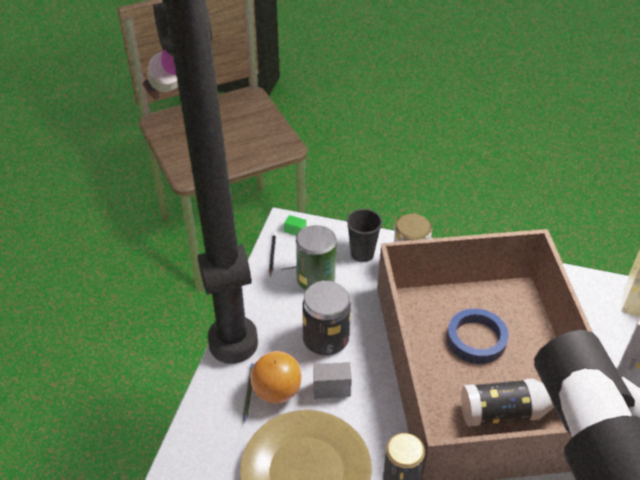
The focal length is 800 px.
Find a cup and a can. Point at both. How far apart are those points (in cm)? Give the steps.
Cup: pixel (363, 241), depth ≈ 147.2 cm
Can: pixel (315, 255), depth ≈ 139.5 cm
Offset in the image plane ≈ 9.1 cm
Depth offset = 147.2 − 139.5 = 7.7 cm
Straight-line distance = √(offset in the image plane² + depth offset²) = √(9.1² + 7.7²) = 11.9 cm
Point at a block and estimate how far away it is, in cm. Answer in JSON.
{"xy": [294, 224], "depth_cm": 155.6}
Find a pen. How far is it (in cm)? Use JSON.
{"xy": [247, 396], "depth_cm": 130.2}
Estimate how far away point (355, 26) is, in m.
3.890
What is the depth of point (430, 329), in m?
1.407
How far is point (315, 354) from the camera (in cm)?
137.2
